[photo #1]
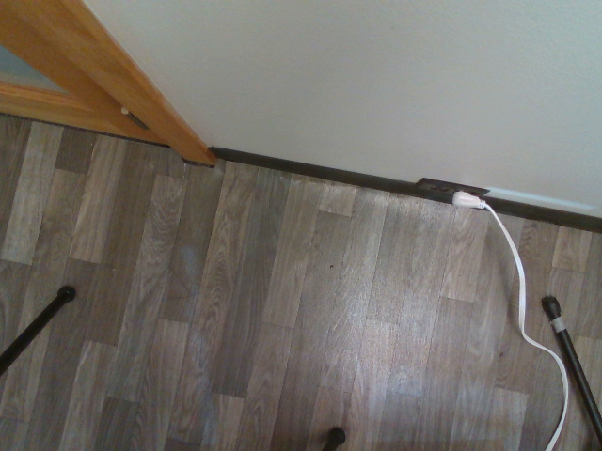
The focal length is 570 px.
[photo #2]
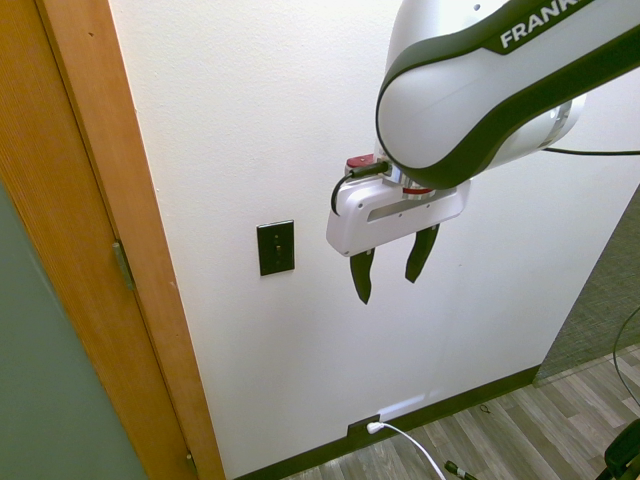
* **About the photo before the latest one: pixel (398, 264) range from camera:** 71.3cm
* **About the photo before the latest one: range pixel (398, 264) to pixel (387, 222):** 5.5cm
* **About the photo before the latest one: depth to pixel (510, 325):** 70.7cm
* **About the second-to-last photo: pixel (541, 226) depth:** 71.1cm
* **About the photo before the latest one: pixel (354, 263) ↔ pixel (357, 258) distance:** 0.8cm
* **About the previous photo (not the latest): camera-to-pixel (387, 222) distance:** 71.6cm
